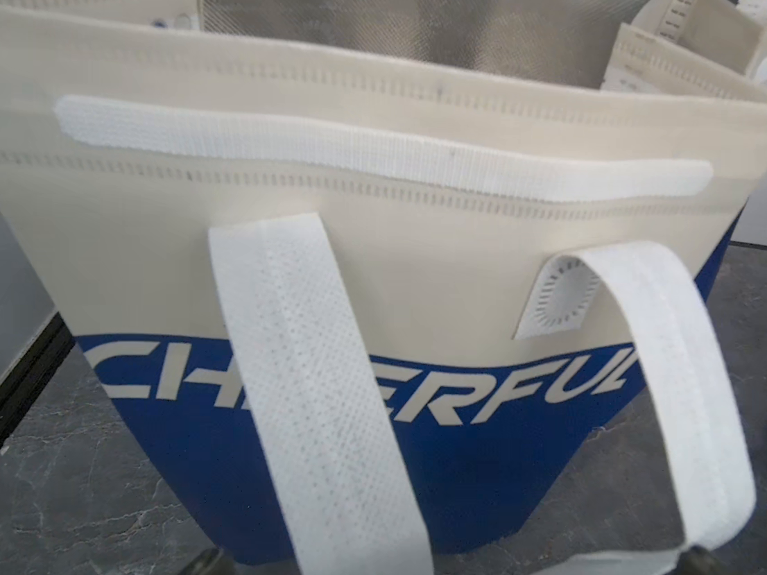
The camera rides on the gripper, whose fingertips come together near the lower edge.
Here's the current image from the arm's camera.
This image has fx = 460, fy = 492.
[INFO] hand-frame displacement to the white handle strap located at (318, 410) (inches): left by 1 / up by 1 / forward by 1
